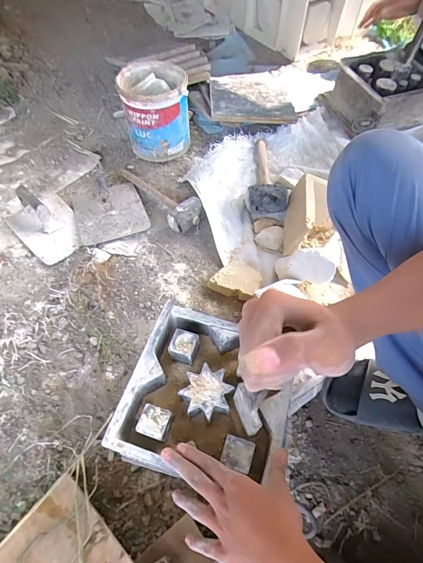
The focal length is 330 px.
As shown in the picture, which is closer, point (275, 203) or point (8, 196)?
point (275, 203)

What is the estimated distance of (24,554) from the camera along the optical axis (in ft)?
1.465

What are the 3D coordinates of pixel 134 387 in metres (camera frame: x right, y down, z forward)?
(-0.111, 0.153, 0.473)

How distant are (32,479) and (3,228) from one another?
58.5 cm

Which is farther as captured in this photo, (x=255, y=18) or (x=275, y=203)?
(x=255, y=18)

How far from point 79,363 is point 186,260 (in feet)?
1.030

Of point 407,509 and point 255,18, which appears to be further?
point 255,18

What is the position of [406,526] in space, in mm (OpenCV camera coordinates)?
(290, 365, 489)

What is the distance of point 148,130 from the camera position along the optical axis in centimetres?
85.5

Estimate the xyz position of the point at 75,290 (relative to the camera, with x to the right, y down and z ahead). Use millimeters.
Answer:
(-287, 19, 692)

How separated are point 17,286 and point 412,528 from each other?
844 mm

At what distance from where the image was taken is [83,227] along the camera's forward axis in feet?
2.600

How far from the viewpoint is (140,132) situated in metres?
0.866

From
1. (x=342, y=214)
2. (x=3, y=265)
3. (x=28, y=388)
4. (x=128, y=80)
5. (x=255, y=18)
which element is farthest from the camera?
(x=255, y=18)

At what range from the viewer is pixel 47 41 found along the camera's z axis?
1318 millimetres

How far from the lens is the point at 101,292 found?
0.707m

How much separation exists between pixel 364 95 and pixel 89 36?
107.0 cm

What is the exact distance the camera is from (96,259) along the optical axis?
28.62 inches

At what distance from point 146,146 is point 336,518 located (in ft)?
2.985

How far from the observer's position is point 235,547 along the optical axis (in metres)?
0.337

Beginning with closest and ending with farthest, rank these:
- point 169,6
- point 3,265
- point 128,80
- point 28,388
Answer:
1. point 28,388
2. point 3,265
3. point 128,80
4. point 169,6

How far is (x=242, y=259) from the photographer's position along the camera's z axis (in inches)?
29.53

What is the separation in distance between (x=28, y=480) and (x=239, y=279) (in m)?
0.510
